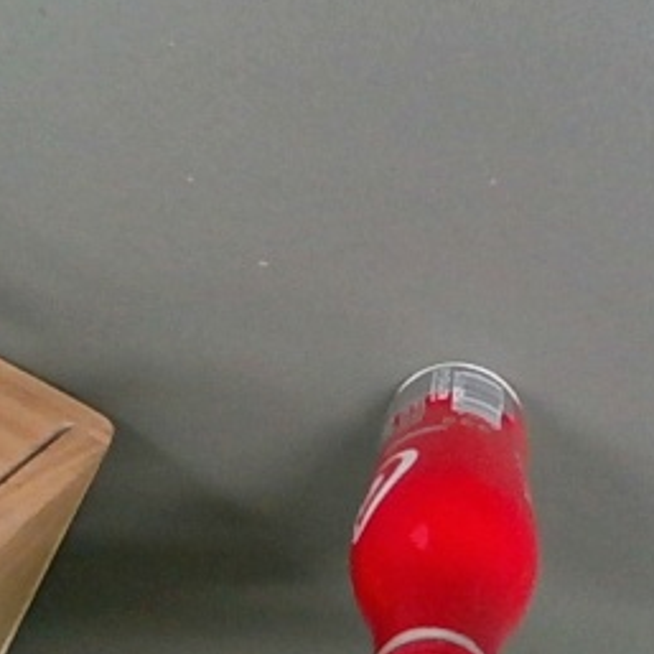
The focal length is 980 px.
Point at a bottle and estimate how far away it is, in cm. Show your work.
Pixel: (444, 533)
Opposite edges: (351, 584), (534, 571)
Apparent size = sqrt((534 - 351)^2 + (584 - 571)^2) = 183 px
Actual size: about 4.8 cm
Distance = focal length * actual size / apparent size = 980 * 4.8 / 183 = 25.7 cm
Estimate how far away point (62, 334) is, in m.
0.364
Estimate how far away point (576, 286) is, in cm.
35.4
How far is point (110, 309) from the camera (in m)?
0.361
